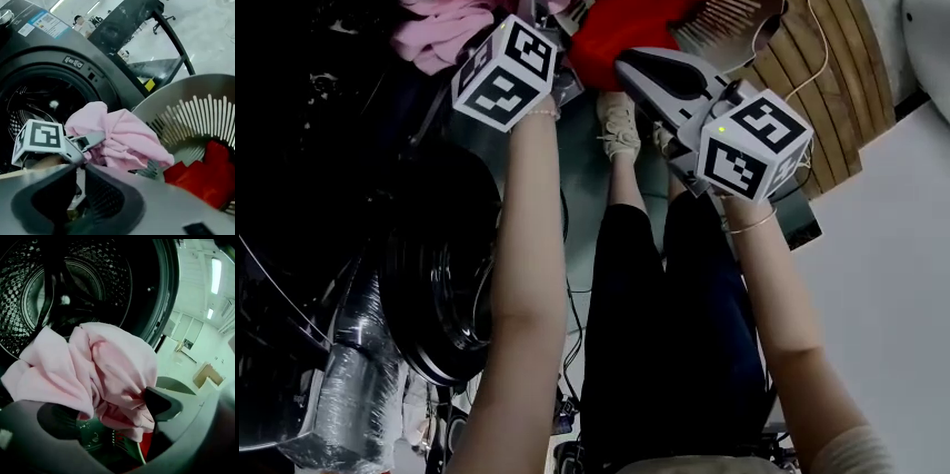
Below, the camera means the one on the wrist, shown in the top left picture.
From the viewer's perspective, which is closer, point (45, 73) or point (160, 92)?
point (45, 73)

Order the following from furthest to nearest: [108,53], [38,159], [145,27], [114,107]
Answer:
1. [145,27]
2. [108,53]
3. [114,107]
4. [38,159]

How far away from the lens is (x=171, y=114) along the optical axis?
333mm

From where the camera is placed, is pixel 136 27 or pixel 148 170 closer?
pixel 148 170

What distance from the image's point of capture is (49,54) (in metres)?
0.207

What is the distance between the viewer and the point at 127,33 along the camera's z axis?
0.432 metres

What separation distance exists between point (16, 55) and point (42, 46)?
7.5 cm

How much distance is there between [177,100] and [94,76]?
0.816 ft

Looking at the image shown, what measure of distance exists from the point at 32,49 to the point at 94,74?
0.192 m

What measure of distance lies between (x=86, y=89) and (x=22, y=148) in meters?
0.235

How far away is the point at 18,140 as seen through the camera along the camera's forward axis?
0.402 feet

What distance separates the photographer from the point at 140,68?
977 mm

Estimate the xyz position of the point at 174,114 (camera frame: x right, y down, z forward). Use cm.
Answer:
(17.9, -1.0, 33.1)

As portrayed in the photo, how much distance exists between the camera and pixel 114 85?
1.068ft

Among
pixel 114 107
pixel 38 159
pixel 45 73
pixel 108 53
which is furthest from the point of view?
pixel 108 53

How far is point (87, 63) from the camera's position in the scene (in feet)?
0.883

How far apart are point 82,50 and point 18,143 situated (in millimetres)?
278

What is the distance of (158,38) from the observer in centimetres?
212.3

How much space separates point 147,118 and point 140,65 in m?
0.872

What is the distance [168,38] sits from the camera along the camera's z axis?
5.923 feet

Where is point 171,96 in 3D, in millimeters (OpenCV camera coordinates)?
(155, -55, 293)

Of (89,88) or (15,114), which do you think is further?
(15,114)

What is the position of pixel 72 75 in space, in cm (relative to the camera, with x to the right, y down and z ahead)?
(-12.2, -12.0, 25.8)
